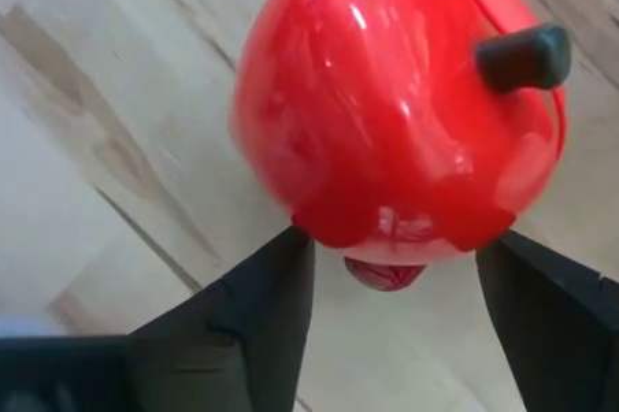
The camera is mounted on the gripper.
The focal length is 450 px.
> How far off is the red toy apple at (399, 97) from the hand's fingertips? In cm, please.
My estimate: 5.8 cm.
